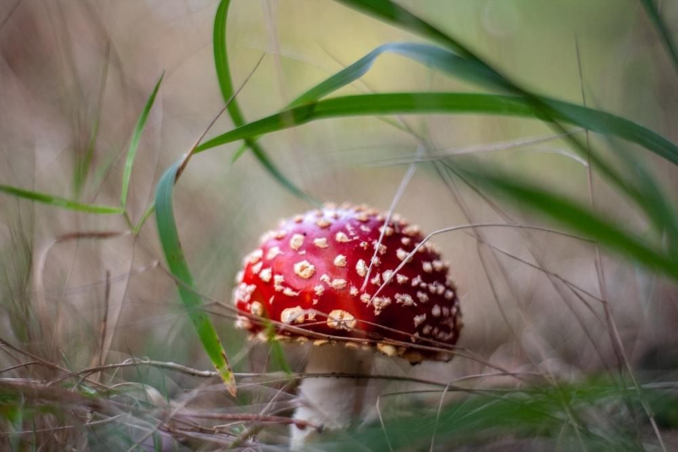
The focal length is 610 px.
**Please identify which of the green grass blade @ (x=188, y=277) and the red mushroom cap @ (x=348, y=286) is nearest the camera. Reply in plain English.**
The green grass blade is in front.

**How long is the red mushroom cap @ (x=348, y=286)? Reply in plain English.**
8.4 cm end to end.

